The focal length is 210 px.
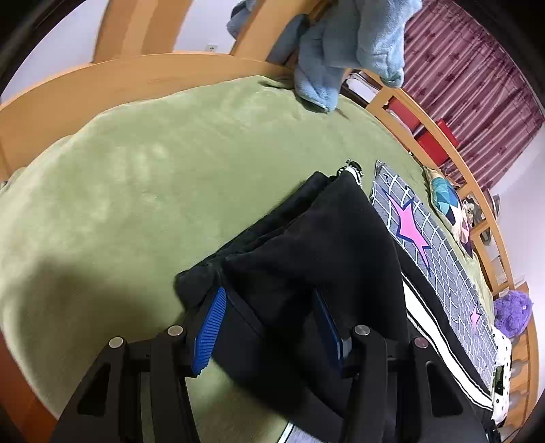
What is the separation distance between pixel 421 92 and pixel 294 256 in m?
2.428

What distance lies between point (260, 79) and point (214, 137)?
26.2 cm

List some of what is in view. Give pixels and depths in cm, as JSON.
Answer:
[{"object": "green blanket", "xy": [136, 170], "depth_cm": 12.3}]

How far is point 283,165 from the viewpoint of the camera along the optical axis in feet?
0.755

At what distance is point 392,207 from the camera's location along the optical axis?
0.336m

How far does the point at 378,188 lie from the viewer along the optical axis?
1.155ft

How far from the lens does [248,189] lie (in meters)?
0.178

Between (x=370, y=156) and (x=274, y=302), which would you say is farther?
(x=370, y=156)

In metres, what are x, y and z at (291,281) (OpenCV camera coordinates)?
(0.013, 0.026, 0.123)

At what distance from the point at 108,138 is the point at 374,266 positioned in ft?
0.709

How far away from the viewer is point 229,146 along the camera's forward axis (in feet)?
0.650

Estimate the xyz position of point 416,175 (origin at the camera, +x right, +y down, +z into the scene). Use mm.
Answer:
(601, -253, 676)

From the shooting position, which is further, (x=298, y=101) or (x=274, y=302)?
(x=298, y=101)

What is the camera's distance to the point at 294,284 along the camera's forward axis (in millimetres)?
122

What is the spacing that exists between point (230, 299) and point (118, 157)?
12.9cm

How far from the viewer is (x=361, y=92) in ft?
4.342

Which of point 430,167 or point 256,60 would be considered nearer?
point 256,60

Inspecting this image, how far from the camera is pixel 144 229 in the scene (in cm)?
10.9
